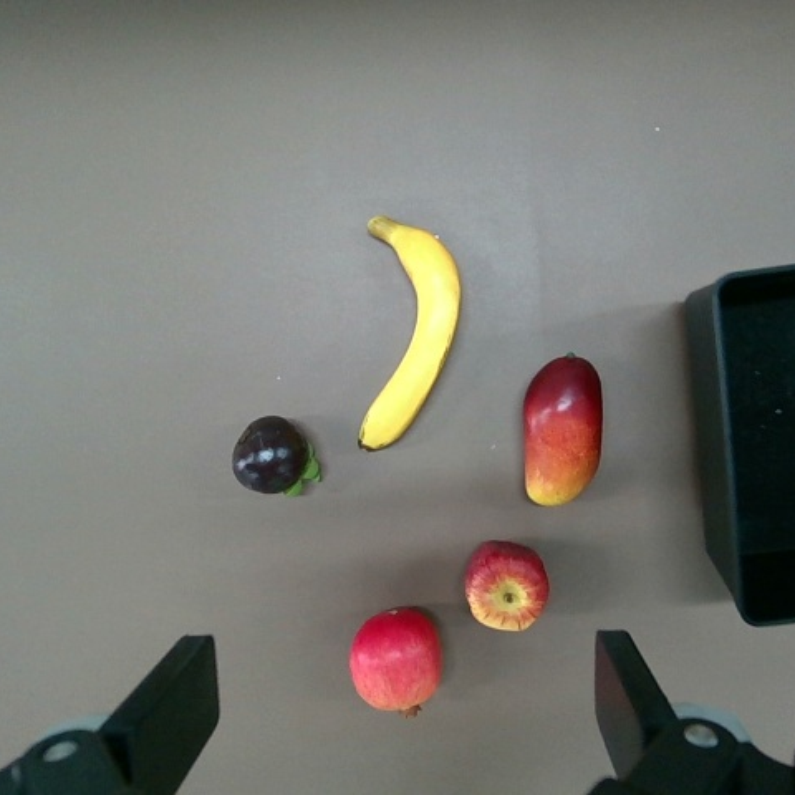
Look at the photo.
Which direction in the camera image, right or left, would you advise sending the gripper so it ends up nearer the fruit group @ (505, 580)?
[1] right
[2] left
[1] right
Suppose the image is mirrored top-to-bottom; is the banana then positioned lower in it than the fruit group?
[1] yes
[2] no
[1] yes
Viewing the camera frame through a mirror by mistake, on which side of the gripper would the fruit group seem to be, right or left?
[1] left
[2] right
[1] left
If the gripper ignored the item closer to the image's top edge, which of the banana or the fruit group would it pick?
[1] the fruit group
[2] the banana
[1] the fruit group
